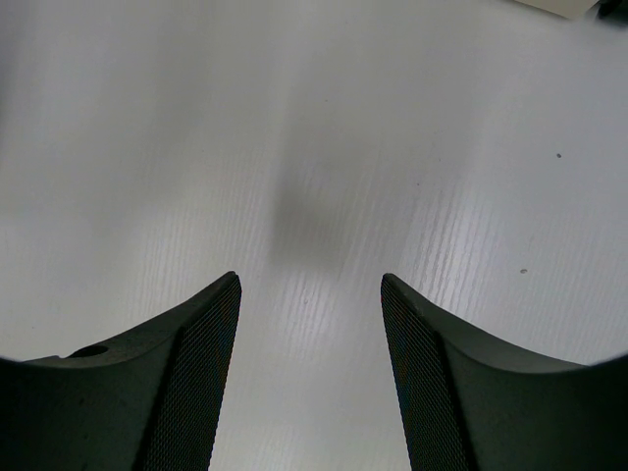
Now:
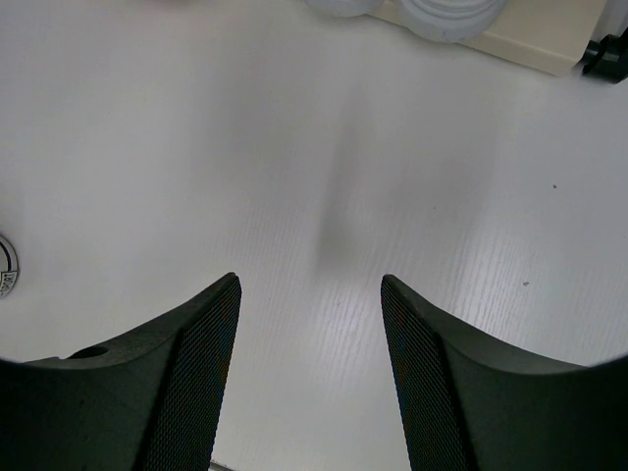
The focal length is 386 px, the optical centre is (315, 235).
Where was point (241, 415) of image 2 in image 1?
hidden
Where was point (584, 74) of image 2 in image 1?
[601, 16]
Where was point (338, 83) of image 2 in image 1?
[298, 27]
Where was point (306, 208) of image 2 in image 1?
[263, 187]
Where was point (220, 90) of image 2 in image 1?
[146, 36]
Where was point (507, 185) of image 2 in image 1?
[505, 156]
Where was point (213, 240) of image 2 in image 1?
[148, 229]
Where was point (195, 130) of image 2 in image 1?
[117, 89]
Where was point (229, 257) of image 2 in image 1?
[169, 249]
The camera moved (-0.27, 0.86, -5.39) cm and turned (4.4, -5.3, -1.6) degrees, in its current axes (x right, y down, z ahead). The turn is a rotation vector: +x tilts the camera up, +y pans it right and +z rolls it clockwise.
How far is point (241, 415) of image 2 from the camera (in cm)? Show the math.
Match in image 1: hidden, so can't triangulate
Depth by eye ≈ 32.1 cm
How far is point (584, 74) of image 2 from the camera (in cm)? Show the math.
Match in image 1: (601, 16)
Lens distortion: small
With the camera's turn undone = (601, 16) rotated by (-4.4, 5.3, 1.6) degrees = (653, 47)
Shift in x = 653 - 584 = 69 px
Pixels from centre = 653 - 315 = 338 px
Depth = (focal length × move right - pixels from centre × move ahead) / shift = (386 × (-0.27) - 338 × (-5.39)) / 69 = (-104.22 - (-1821.82)) / 69 = 1717.6 / 69 = 24.9 cm
